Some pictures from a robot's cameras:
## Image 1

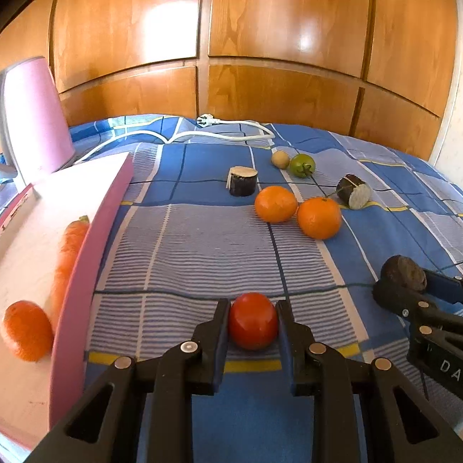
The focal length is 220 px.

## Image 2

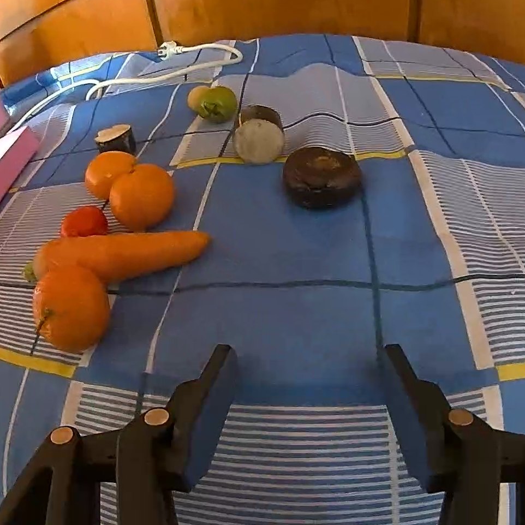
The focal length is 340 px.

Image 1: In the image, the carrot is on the left.
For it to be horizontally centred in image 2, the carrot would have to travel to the right.
